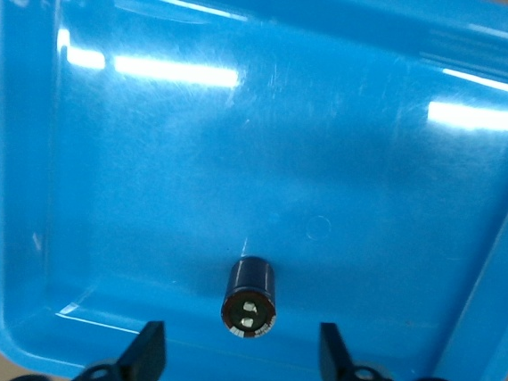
**In gripper-forward terms, how far away is the blue tray at column 28, row 178 from the tips, in centimeters?**
4.5 cm.

**Work out how far left or right the blue tray at column 28, row 178 is from the claw. Measure in centimeters.**
12.8 cm left.

**How far ahead of your fingertips is the capacitor at column 249, row 298, counting only the way the gripper faces, in centimeters?**
2.8 cm.

**hand lined up w/ the capacitor at column 249, row 298 to within 3 cm? Reply YES or NO.**
YES.

